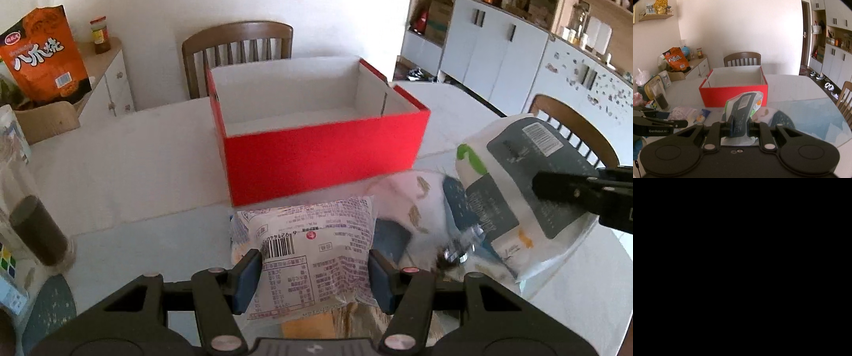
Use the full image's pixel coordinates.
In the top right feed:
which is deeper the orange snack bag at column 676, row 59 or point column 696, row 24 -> point column 696, row 24
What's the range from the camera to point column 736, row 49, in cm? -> 118.4 centimetres
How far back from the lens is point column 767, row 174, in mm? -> 35 millimetres
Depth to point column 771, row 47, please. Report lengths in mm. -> 1141 millimetres
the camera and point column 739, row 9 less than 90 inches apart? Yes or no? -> yes
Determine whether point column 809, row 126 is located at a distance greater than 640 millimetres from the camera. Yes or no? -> no
